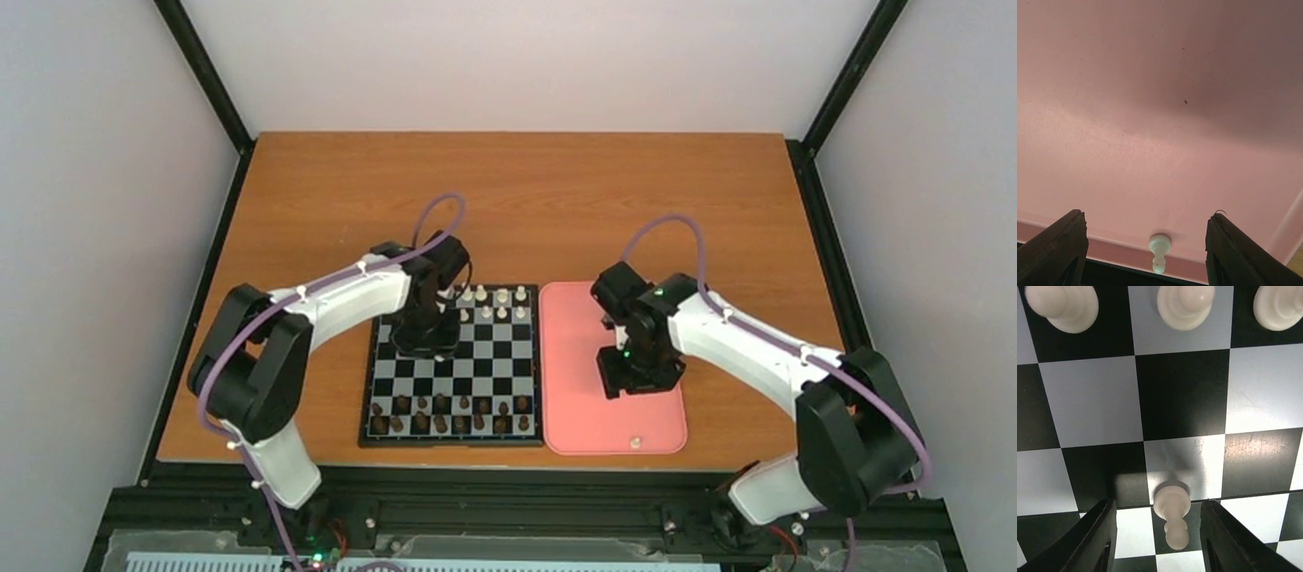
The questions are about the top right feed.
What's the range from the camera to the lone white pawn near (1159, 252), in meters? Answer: In camera coordinates, the lone white pawn near (1159, 252) has a depth of 0.159 m.
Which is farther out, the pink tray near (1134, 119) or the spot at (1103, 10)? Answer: When the pink tray near (1134, 119) and the spot at (1103, 10) are compared by camera distance, the farther is the pink tray near (1134, 119).
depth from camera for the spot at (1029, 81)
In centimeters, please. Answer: The z-distance from the camera to the spot at (1029, 81) is 12.2 cm.
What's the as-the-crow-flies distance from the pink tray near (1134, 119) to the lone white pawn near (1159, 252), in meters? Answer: Taking depth into account, the pink tray near (1134, 119) and the lone white pawn near (1159, 252) are 0.094 m apart.
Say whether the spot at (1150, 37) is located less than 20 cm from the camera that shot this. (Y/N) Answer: Y
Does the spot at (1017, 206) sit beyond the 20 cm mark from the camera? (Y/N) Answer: N
